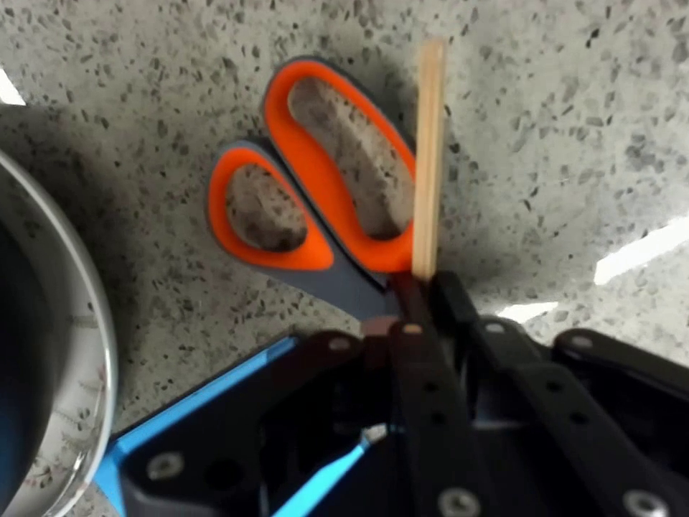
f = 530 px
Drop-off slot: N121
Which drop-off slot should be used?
The drop-off slot is N121.
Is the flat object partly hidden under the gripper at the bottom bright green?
No, it's bright blue.
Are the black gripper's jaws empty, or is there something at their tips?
They are not empty; a thin wooden stick is at their tips.
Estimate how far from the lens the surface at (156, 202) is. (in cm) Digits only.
19.4
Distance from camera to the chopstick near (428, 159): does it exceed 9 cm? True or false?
True
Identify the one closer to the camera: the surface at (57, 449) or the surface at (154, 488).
surface at (154, 488)
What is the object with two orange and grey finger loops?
A pair of scissors
